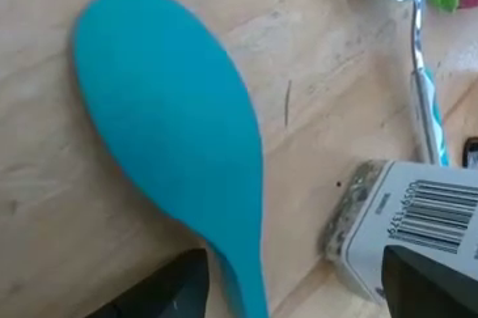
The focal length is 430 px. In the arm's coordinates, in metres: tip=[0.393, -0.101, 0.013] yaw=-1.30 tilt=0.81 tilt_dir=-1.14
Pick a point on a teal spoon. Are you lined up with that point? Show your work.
Teal spoon: at (180, 130)
Where the gripper would land if lowered straight down: (250, 246)
Offset right in the picture ≈ -0.028 m
Offset up in the picture ≈ 0.035 m
Picture right, in the arm's axes = (cos(yaw), sin(yaw)) = (cos(-1.30), sin(-1.30)) = (0.267, -0.964)
Picture up, in the arm's axes = (-sin(yaw), cos(yaw)) = (0.964, 0.267)
Move = offset right * picture right + offset up * picture up = -0.028 * (0.267, -0.964) + 0.035 * (0.964, 0.267) = (0.026, 0.036) m
Goal = tip + move = (0.393, -0.101) + (0.026, 0.036) = (0.419, -0.065) m
Distance to move = sqrt(0.026^2 + 0.036^2) = 0.044 m
Lined up (within 0.02 m)? 0.044 >= 0.02, so no
